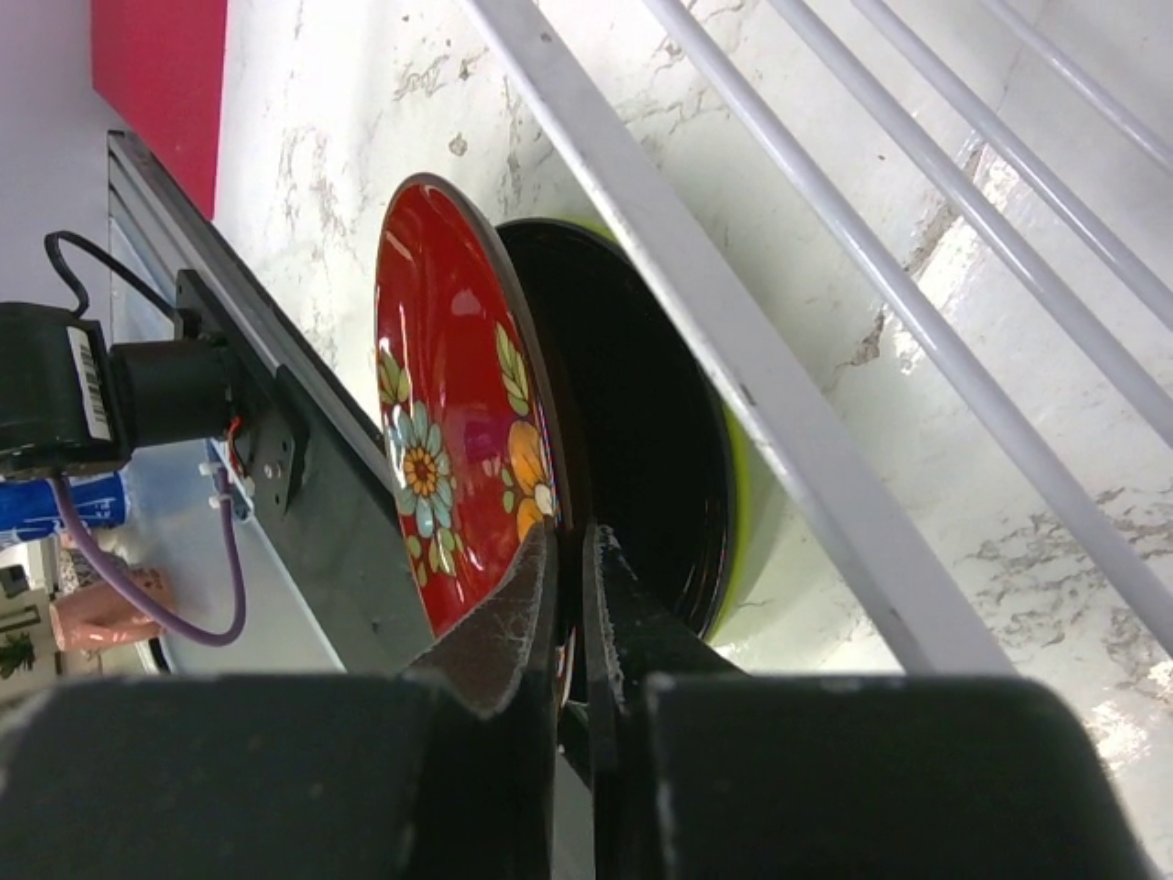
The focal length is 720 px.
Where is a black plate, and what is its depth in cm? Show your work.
Location: (642, 420)
Edge pixels: (578, 225), (715, 624)
Size in the image = √((715 - 578)² + (624 - 225)²) = 422 px
True size ≈ 11.2 cm
Distance = focal length · true size / size in the image = 720 · 11.2 / 422 = 19.1 cm
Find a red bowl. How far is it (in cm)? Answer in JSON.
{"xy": [440, 420], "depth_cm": 23.5}
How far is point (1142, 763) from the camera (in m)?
0.139
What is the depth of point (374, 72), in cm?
29.5
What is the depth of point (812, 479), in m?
0.053
